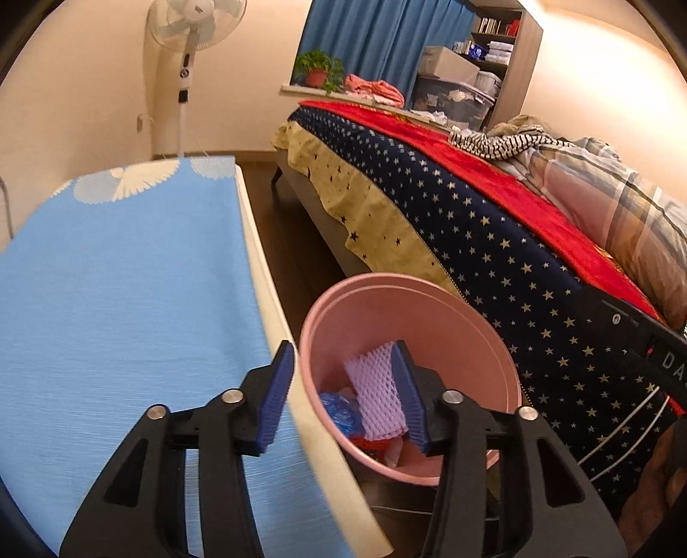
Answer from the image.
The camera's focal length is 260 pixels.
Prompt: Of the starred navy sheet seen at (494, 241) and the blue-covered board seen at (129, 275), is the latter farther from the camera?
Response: no

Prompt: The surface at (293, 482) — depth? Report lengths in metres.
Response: 0.127 metres

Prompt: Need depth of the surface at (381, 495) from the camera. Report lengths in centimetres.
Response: 34.7 centimetres

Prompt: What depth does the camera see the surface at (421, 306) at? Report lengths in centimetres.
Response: 34.3 centimetres

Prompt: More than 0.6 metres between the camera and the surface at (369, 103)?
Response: yes

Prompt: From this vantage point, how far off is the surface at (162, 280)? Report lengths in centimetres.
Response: 22.5 centimetres

